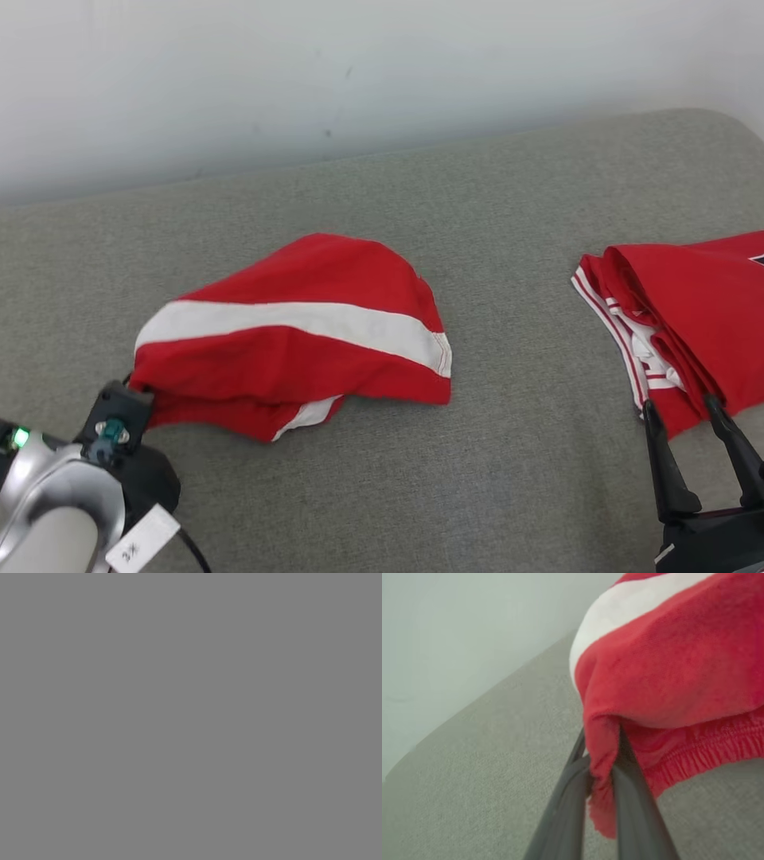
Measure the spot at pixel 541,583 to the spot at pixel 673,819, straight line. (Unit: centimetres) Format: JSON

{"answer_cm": 42.5}

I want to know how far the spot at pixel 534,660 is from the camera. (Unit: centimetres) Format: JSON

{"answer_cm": 29.4}

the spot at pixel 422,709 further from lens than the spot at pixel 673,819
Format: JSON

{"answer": true}

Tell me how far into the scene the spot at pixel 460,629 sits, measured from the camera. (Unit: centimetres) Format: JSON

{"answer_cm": 42.4}

